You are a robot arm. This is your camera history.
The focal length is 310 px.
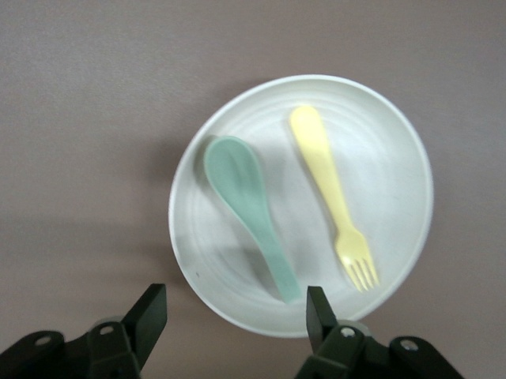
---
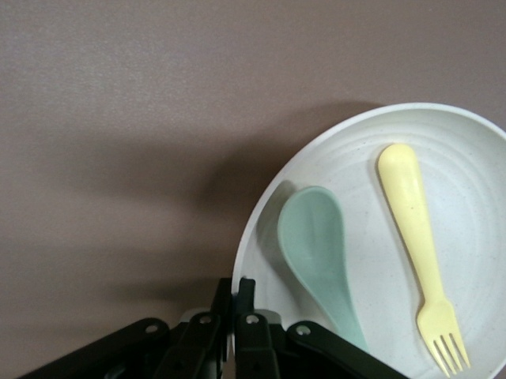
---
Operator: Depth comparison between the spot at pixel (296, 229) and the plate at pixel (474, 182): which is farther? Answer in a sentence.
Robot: Seen from the camera, of the spot at pixel (296, 229) and the plate at pixel (474, 182) the further one is the plate at pixel (474, 182).
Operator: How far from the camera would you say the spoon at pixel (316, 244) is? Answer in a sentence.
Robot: The image puts the spoon at pixel (316, 244) at a depth of 6.4 in.
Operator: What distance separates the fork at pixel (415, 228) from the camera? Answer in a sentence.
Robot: Seen from the camera, the fork at pixel (415, 228) lies at a depth of 7.0 in.
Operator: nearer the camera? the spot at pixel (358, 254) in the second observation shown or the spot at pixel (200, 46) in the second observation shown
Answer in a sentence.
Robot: Looking at the spot at pixel (358, 254) in the second observation shown and the spot at pixel (200, 46) in the second observation shown, the camera sits closer to the spot at pixel (200, 46) in the second observation shown.
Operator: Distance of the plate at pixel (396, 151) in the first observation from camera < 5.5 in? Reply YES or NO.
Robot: NO.
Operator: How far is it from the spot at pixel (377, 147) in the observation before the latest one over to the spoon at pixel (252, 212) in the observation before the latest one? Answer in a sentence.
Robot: The real-world distance between the spot at pixel (377, 147) in the observation before the latest one and the spoon at pixel (252, 212) in the observation before the latest one is approximately 4.5 in.
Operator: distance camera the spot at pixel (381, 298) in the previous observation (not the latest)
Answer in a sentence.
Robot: The spot at pixel (381, 298) in the previous observation (not the latest) is at a depth of 9.7 in.
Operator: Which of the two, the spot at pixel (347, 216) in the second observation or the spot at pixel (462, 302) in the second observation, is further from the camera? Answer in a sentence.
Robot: Of the spot at pixel (347, 216) in the second observation and the spot at pixel (462, 302) in the second observation, the more distant from the viewpoint is the spot at pixel (462, 302) in the second observation.
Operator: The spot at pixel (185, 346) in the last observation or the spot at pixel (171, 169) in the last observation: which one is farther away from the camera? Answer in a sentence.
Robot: Between the spot at pixel (185, 346) in the last observation and the spot at pixel (171, 169) in the last observation, the more distant from the lens is the spot at pixel (171, 169) in the last observation.
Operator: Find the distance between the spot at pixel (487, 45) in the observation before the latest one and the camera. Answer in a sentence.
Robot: Looking through the camera, the spot at pixel (487, 45) in the observation before the latest one is about 9.8 in away.
